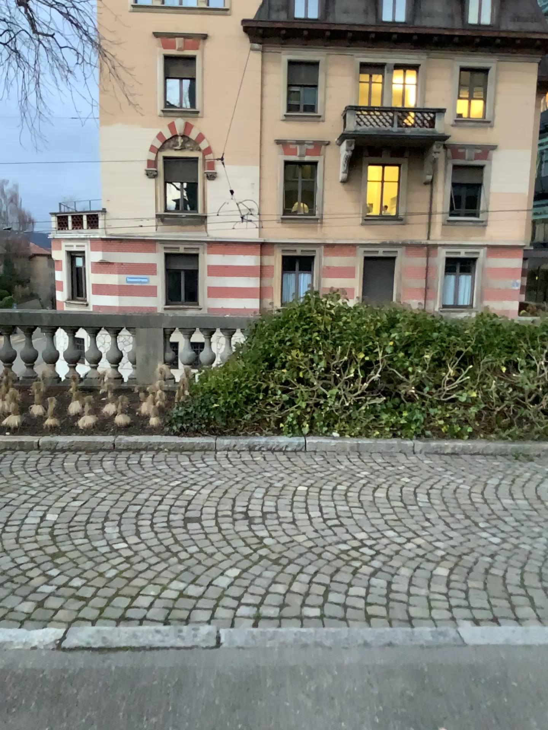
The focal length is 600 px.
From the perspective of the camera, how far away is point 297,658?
248cm

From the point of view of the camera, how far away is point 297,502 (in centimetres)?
443

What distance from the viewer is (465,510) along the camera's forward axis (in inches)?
170

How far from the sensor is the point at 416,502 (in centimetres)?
446

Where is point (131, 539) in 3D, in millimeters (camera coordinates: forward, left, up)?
(3750, 879, -1132)

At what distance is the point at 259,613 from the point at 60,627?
0.92 metres

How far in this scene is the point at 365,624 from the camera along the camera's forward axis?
2.82 m

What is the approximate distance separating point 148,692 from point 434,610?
150 centimetres

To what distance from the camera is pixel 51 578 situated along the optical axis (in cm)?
322

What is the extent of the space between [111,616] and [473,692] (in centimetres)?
164

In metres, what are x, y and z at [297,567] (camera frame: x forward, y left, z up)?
(3.45, -0.14, -1.21)

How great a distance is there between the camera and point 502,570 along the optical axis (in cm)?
348

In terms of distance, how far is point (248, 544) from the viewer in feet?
12.2

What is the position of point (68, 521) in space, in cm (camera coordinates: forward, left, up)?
(395, 134, -108)

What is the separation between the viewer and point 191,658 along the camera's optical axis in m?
2.45
